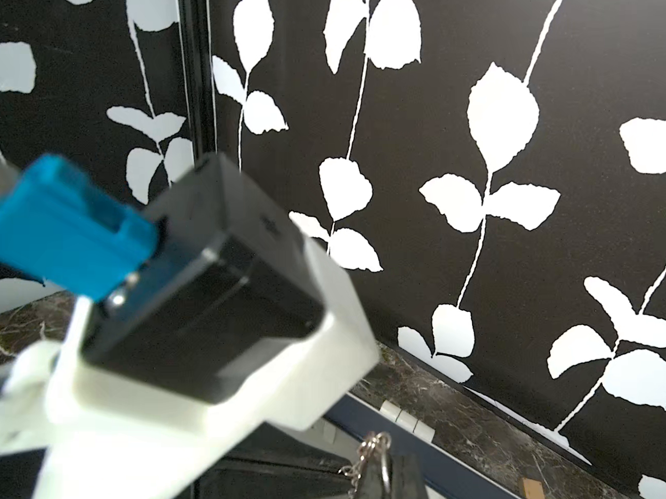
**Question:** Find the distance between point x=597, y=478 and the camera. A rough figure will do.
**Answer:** Point x=597, y=478 sits about 395 millimetres away.

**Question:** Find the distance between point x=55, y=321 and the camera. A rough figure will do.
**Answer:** Point x=55, y=321 sits about 535 millimetres away.

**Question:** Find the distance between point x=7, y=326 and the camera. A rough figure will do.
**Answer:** Point x=7, y=326 sits about 522 millimetres away.

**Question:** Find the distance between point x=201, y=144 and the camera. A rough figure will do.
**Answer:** Point x=201, y=144 sits about 683 millimetres away.

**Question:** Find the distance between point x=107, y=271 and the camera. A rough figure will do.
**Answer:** Point x=107, y=271 sits about 67 millimetres away.

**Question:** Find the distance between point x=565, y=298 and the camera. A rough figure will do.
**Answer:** Point x=565, y=298 sits about 373 millimetres away.

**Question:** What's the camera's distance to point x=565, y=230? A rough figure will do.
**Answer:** 355 millimetres or so.

